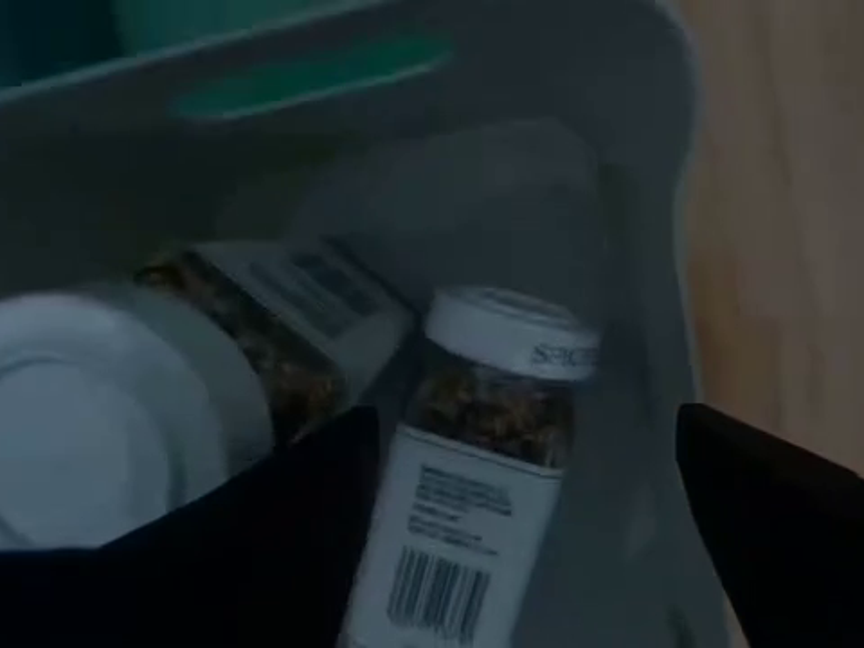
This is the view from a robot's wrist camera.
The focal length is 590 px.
The gap from the gripper tips to the white-lidded spice jar at column 479, row 449 is around 2 centimeters.
